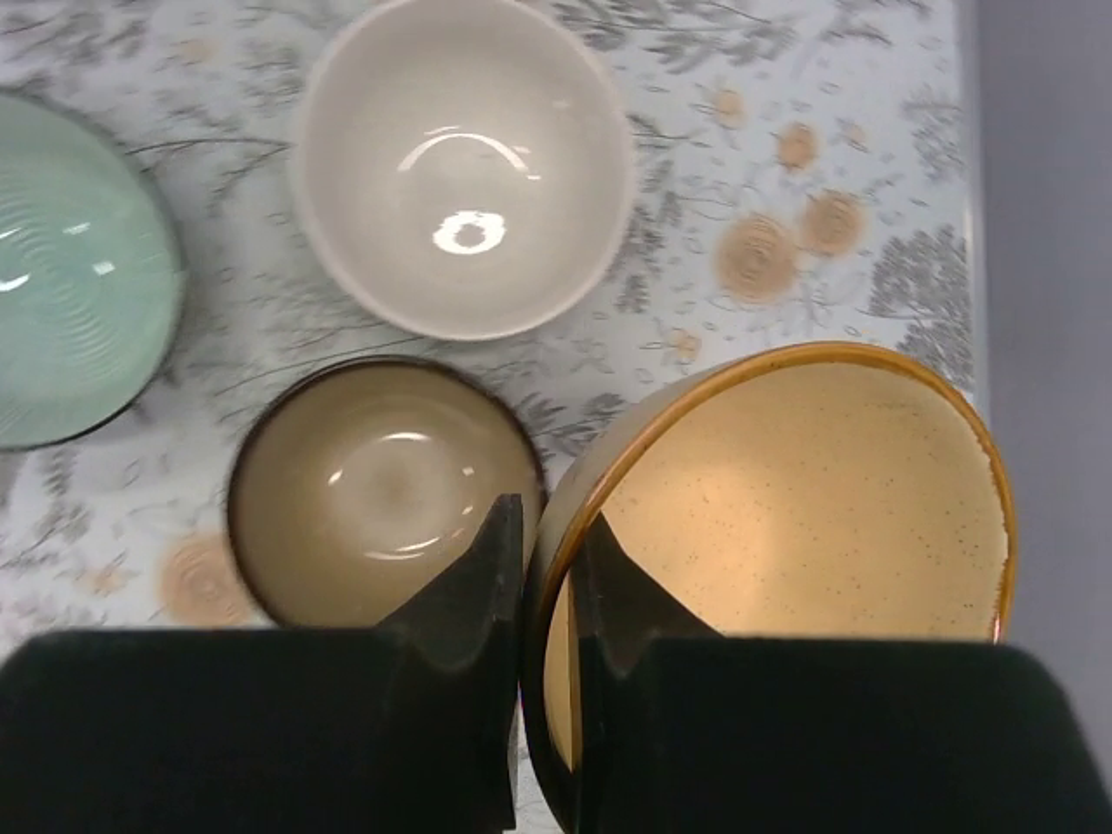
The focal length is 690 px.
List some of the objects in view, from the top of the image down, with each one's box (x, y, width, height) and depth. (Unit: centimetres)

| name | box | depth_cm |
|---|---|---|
| white bowl | [292, 0, 344, 341] | 28.4 |
| light green bowl | [0, 92, 184, 358] | 25.5 |
| brown bowl | [228, 358, 316, 269] | 28.5 |

